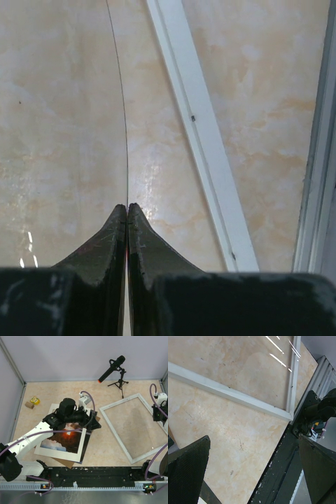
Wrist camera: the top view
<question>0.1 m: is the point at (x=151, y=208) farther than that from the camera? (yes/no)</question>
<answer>yes</answer>
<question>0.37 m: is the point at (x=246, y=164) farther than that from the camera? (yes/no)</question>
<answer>no</answer>
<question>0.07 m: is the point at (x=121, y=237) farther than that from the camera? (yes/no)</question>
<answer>yes</answer>
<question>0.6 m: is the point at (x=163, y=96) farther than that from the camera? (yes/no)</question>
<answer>no</answer>
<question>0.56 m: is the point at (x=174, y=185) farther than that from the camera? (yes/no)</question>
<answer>no</answer>
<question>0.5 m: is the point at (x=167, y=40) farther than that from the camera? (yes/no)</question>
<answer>no</answer>
